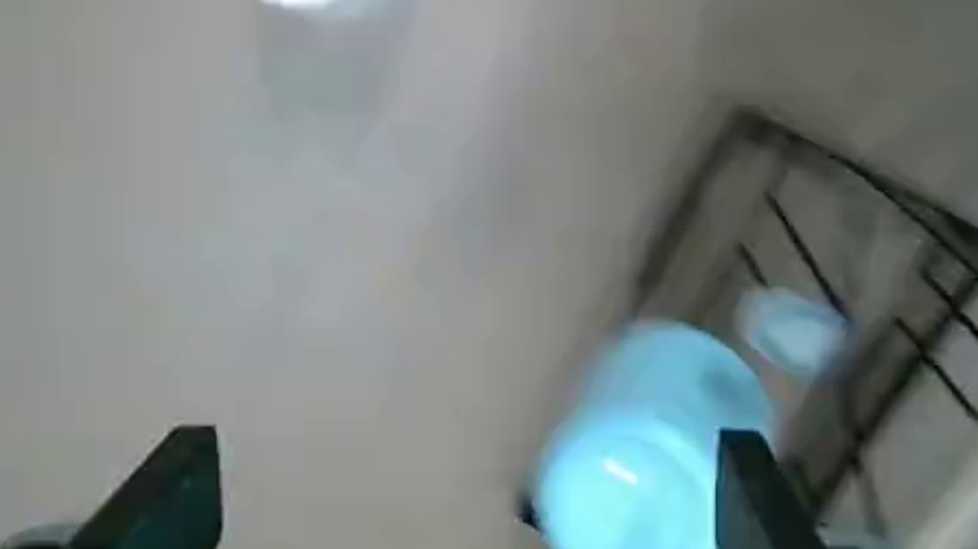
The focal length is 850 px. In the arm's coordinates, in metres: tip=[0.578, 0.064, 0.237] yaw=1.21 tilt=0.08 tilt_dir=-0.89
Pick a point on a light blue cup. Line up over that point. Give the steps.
Light blue cup: pixel (629, 466)
Where the gripper would land: (529, 176)
Gap right in the image ≈ 0.035 m
Gap up in the image ≈ -0.050 m
Image right, in the arm's axes = (cos(yaw), sin(yaw)) = (cos(1.21), sin(1.21)) = (0.353, 0.936)
Image up, in the arm's axes = (-sin(yaw), cos(yaw)) = (-0.936, 0.353)
Move = gap right × image right + gap up × image up = 0.035 × (0.353, 0.936) + (-0.050) × (-0.936, 0.353) = (0.059, 0.015) m
Goal = tip + move = (0.578, 0.064) + (0.059, 0.015) = (0.637, 0.079) m
Length of the move = √(0.059² + 0.015²) = 0.061 m
Lined up to begin with (within 0.02 m)? 0.061 ≥ 0.02, so no
